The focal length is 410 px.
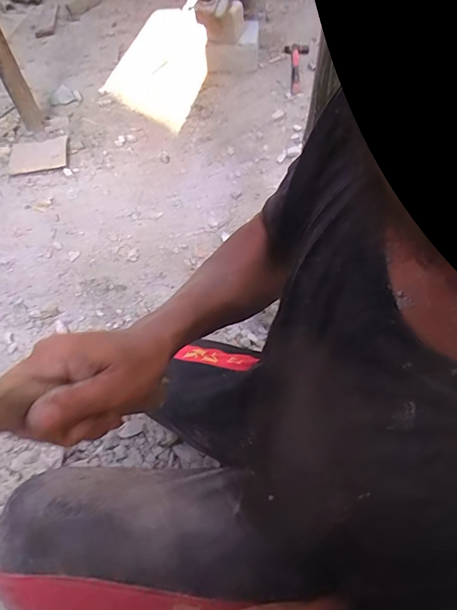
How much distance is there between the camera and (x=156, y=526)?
0.375 m

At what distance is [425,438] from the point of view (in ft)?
0.612

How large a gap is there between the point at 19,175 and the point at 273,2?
1.259 metres

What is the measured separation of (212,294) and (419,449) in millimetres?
246

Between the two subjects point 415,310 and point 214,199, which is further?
point 214,199

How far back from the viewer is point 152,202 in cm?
117.9

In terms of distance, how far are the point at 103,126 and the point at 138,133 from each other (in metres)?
0.129

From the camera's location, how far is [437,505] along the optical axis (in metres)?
0.181

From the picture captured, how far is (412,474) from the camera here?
192 millimetres

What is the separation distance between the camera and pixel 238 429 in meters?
0.558

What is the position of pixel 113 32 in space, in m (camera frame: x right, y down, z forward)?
(-0.460, -1.095, 1.668)

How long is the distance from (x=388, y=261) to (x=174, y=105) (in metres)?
1.387

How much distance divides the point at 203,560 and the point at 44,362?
235mm

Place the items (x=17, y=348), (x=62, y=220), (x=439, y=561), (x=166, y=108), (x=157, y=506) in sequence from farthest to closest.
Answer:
(x=166, y=108) → (x=62, y=220) → (x=17, y=348) → (x=157, y=506) → (x=439, y=561)

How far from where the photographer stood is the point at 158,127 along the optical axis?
4.453 ft

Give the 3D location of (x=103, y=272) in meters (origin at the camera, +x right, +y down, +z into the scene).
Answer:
(-0.320, -0.083, 1.062)

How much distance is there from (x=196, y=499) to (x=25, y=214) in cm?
104.6

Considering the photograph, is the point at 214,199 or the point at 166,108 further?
the point at 166,108

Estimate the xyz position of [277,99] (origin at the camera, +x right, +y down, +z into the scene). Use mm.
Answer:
(170, -708, 1430)

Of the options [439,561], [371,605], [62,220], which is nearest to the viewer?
[439,561]

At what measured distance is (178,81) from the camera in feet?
4.840

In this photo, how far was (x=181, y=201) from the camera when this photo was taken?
1.186 m

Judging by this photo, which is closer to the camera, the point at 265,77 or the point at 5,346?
the point at 5,346
